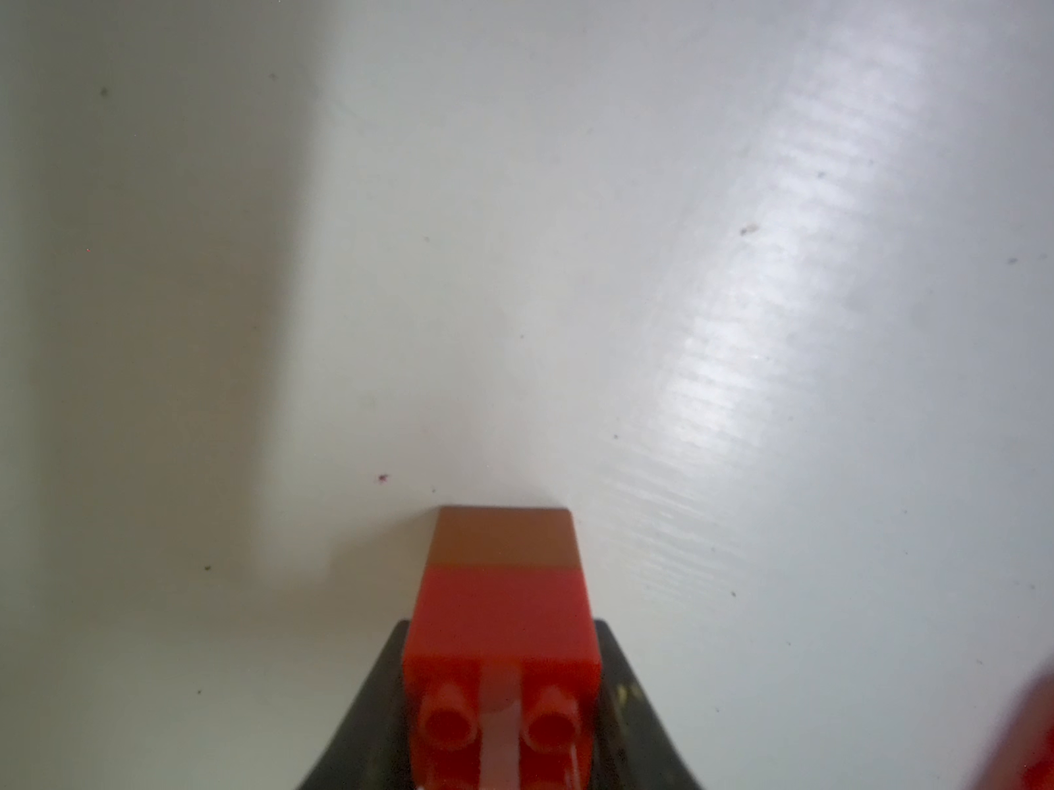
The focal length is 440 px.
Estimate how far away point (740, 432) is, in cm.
9.3
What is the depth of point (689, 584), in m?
0.107
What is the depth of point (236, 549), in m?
0.107
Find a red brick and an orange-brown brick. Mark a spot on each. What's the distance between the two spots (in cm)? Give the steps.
Red brick: pixel (502, 617), depth ≈ 7.3 cm
Orange-brown brick: pixel (505, 538), depth ≈ 9.1 cm
Difference across the image ≈ 0.7 cm
Depth difference = 9.1 − 7.3 = 1.8 cm
Straight-line distance = √(difference across the image² + depth difference²) = √(0.7² + 1.8²) = 1.9 cm
